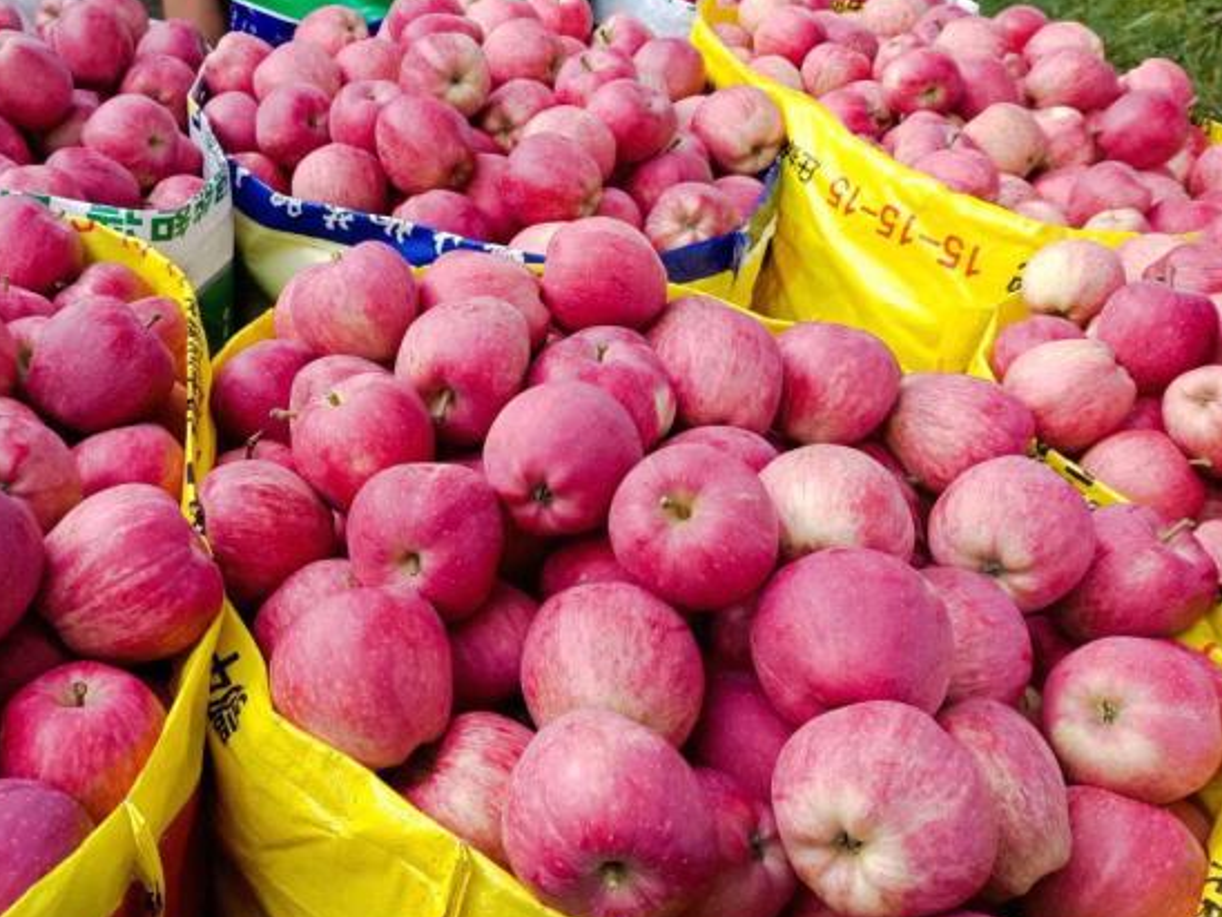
Input: What depth would a depth sensor at the camera report for the pile of apple at pixel column 719, row 621? Reply in plain English.
Output: 0.666 m from the camera.
